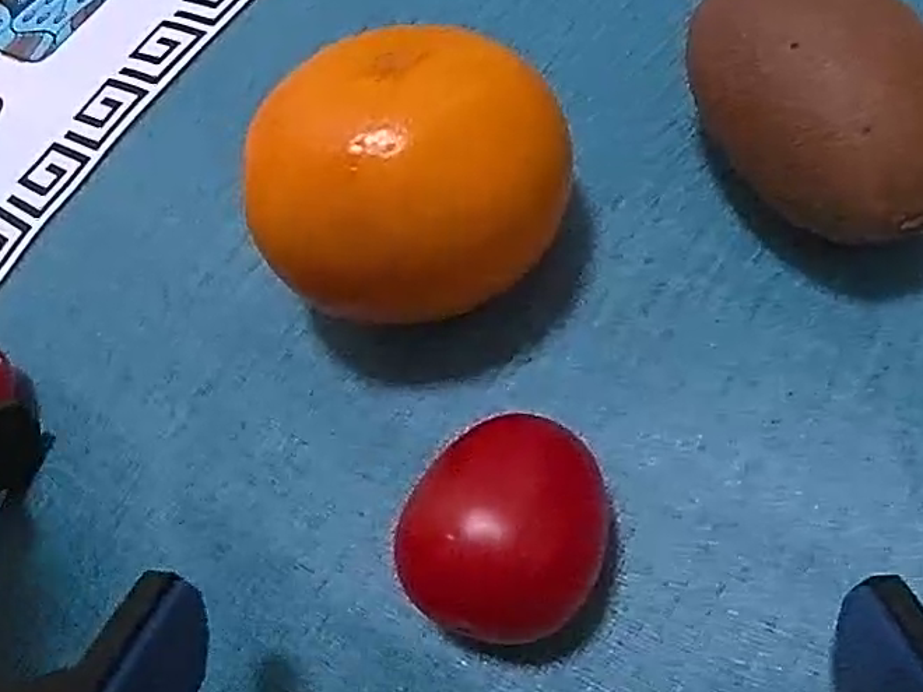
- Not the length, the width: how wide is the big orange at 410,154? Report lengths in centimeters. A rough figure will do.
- around 6 centimeters
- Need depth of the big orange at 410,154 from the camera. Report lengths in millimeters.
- around 129 millimeters
